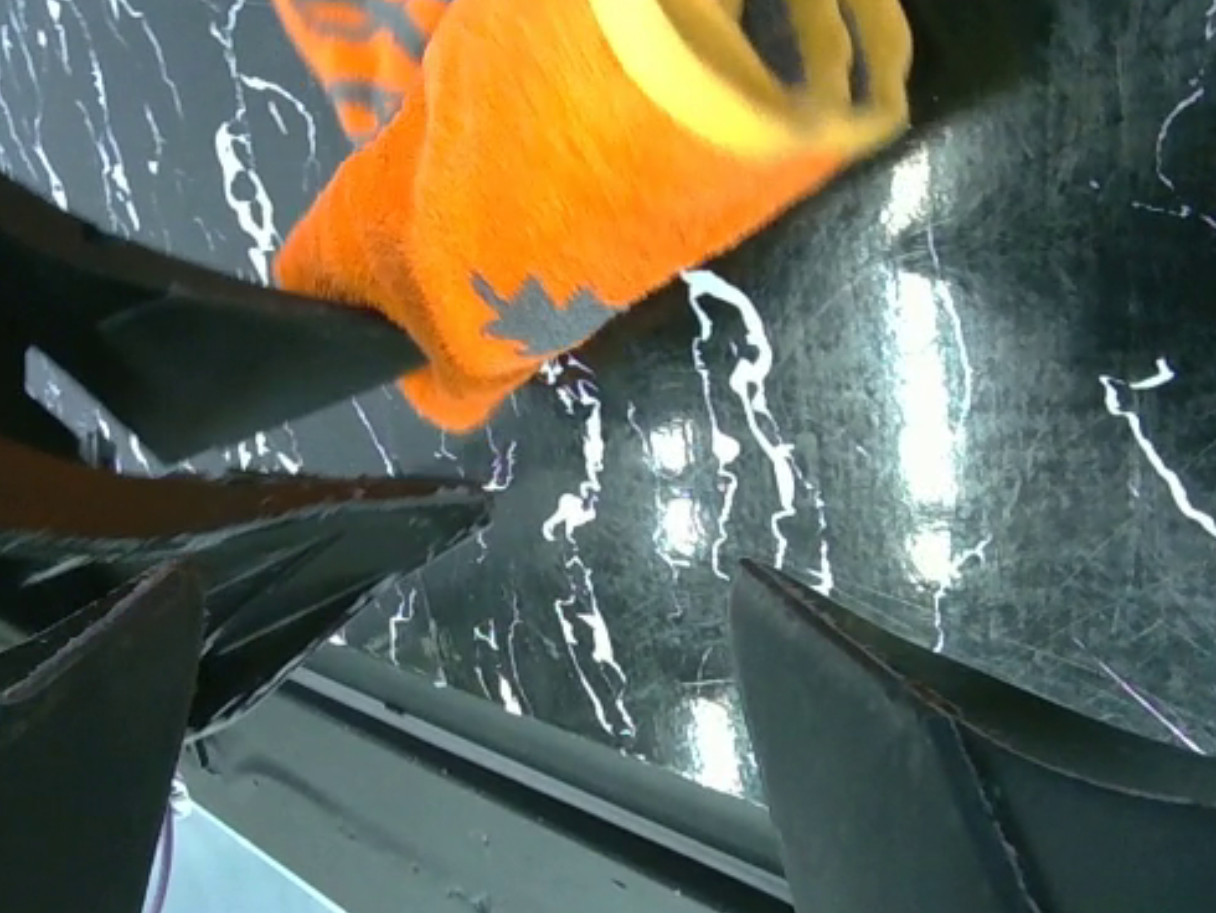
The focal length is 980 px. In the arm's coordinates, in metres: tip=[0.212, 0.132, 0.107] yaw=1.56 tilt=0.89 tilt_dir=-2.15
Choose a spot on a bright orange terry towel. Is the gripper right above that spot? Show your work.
Bright orange terry towel: pixel (594, 55)
Where the gripper would land: (788, 405)
Gap right in the picture ≈ -0.010 m
Gap up in the picture ≈ 0.073 m
Picture right, in the arm's axes = (cos(yaw), sin(yaw)) = (cos(1.56), sin(1.56)) = (0.011, 1.000)
Picture up, in the arm's axes = (-sin(yaw), cos(yaw)) = (-1.000, 0.011)
Move = gap right * picture right + gap up * picture up = -0.010 * (0.011, 1.000) + 0.073 * (-1.000, 0.011) = (-0.073, -0.009) m
Target = tip + move = (0.212, 0.132) + (-0.073, -0.009) = (0.139, 0.123) m
Length of the move = sqrt((-0.073)^2 + (-0.009)^2) = 0.074 m
Lined up (within 0.02 m)? 0.074 >= 0.02, so no
